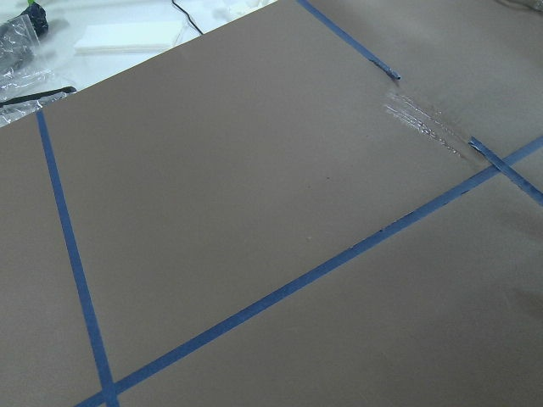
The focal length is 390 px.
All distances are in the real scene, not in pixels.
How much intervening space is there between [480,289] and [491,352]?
0.161 feet

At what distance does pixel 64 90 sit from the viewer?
694 millimetres

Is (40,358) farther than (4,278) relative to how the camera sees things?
No

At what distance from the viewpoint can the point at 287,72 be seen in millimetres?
500

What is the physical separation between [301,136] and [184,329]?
0.235 meters

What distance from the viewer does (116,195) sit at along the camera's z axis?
43.4cm

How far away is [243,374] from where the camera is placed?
313 millimetres

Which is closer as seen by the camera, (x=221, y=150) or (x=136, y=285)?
(x=136, y=285)

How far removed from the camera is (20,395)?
13.07 inches

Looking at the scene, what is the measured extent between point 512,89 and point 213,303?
38.6cm

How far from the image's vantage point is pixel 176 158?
1.477 feet

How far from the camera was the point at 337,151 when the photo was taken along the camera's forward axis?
16.47 inches

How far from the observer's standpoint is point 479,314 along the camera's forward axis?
30.9 centimetres

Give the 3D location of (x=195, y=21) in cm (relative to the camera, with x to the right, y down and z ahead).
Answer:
(-15.4, -37.2, 79.6)

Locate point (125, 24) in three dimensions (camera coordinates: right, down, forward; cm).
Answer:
(-30.7, -38.0, 82.4)

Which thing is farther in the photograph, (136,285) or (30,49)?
(30,49)

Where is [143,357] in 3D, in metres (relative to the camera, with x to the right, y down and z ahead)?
(-0.108, 0.128, 0.333)

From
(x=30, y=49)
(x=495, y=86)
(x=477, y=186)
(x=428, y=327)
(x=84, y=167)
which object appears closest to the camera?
(x=428, y=327)

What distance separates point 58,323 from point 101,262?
0.215 feet

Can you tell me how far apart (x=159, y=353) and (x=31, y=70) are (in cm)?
69.1

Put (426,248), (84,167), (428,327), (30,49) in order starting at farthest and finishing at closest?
(30,49) > (84,167) > (426,248) > (428,327)

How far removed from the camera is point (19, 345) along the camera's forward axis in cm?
35.7

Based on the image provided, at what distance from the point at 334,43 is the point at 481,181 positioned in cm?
26.4
